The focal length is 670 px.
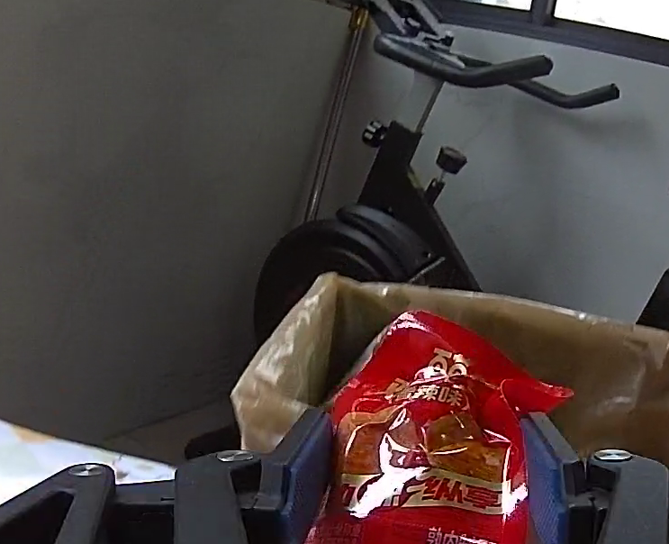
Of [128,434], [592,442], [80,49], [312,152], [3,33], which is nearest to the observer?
[592,442]

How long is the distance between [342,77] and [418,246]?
1.826 feet

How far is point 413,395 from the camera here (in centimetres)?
15.1

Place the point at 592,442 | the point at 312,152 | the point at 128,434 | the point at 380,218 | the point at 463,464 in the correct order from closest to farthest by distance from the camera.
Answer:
1. the point at 463,464
2. the point at 592,442
3. the point at 380,218
4. the point at 128,434
5. the point at 312,152

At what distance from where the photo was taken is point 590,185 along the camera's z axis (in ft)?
4.262

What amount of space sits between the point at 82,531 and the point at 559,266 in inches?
54.23

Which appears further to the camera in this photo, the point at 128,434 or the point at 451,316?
the point at 128,434

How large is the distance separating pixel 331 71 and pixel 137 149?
0.551 metres

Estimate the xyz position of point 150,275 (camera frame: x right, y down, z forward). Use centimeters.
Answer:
(-37.9, 0.7, 136.0)

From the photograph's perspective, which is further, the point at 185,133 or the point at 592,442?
the point at 185,133

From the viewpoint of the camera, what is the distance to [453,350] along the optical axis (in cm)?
16.0

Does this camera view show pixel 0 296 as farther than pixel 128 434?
No

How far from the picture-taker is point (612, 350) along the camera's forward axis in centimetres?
39.8

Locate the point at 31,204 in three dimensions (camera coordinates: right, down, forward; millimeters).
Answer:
(-532, -116, 1095)

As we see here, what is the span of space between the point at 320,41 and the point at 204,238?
52.2 centimetres

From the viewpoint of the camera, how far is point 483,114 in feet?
4.696

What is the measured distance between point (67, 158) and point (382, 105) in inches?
29.58

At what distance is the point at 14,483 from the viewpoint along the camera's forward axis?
0.485 metres

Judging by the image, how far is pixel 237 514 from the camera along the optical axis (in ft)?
0.296

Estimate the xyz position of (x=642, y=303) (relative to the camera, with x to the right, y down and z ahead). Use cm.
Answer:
(61.1, 6.3, 125.2)

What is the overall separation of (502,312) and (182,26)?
1.026m

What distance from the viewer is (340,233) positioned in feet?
4.400

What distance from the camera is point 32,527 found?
0.289 feet
